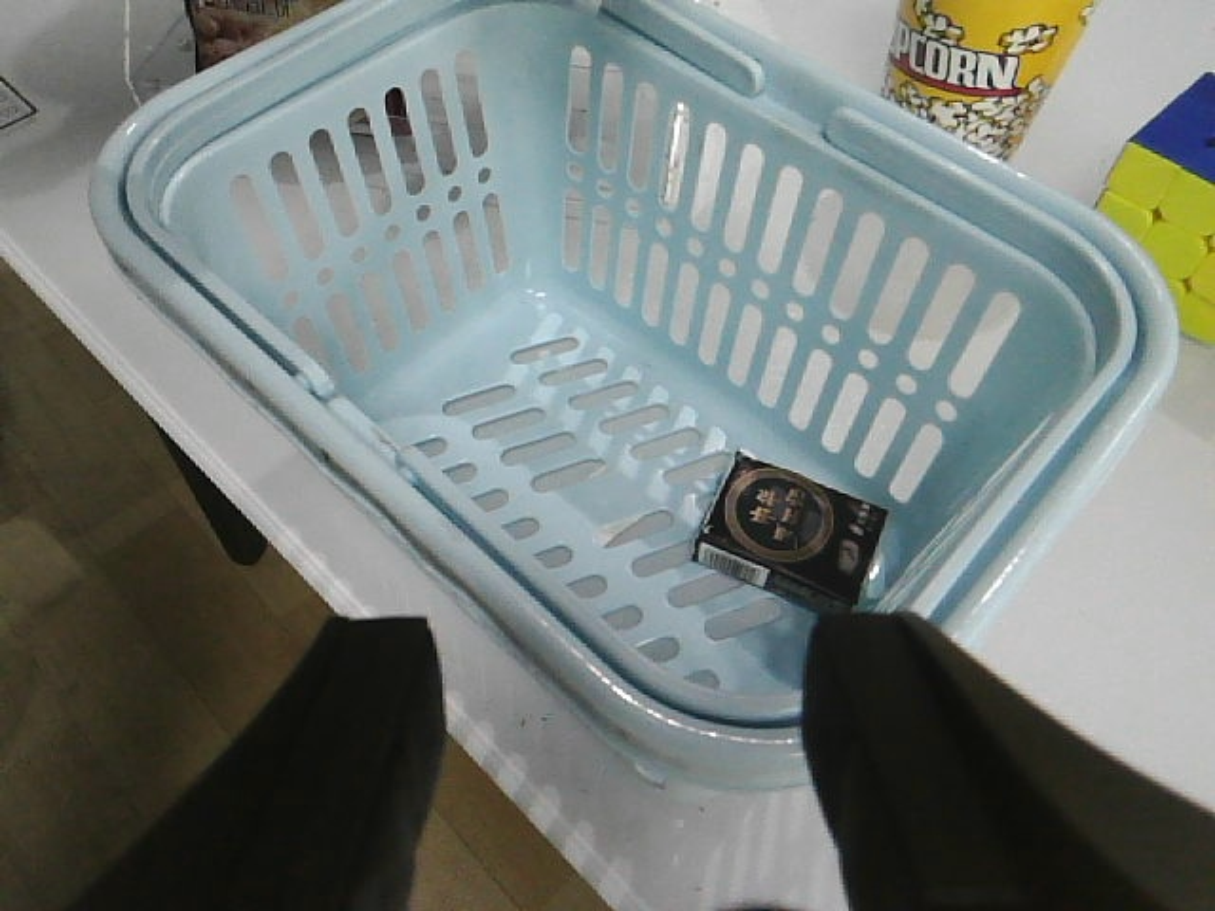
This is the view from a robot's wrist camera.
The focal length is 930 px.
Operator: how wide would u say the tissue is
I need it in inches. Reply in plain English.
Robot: About 2.9 inches, judging by the image.
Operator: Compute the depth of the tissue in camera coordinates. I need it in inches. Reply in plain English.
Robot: The camera is 16.1 inches from the tissue.
